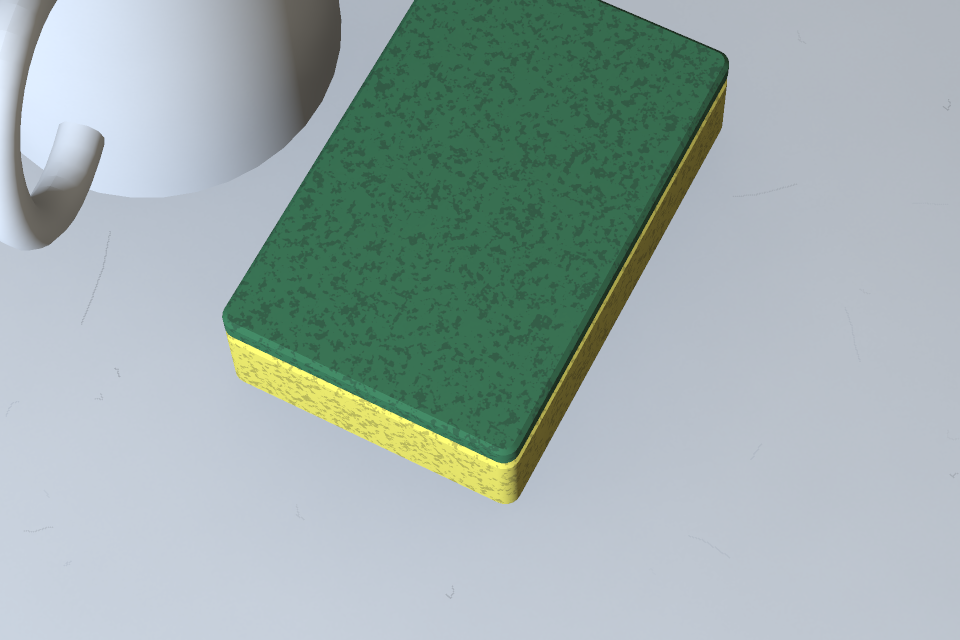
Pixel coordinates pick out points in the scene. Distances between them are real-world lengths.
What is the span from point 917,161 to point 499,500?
118mm

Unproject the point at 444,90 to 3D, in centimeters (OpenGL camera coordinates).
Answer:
(-0.7, 4.7, -56.2)

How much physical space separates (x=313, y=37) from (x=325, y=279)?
0.06 m

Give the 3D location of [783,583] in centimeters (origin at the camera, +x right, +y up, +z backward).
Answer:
(6.0, -5.2, -54.5)

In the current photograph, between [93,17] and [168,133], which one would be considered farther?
[168,133]

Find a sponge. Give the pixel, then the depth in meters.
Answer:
[478,229], 0.548 meters

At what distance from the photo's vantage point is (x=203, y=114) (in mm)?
559

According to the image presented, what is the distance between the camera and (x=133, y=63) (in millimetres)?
535

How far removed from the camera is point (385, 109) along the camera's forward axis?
56.0 cm

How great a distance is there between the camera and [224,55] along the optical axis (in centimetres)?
54.4

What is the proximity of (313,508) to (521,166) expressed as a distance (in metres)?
0.08

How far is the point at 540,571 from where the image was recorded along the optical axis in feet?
1.79

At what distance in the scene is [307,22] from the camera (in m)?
0.56

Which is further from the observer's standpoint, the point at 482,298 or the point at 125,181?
the point at 125,181

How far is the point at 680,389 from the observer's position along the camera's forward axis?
1.848 feet

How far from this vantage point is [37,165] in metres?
0.59
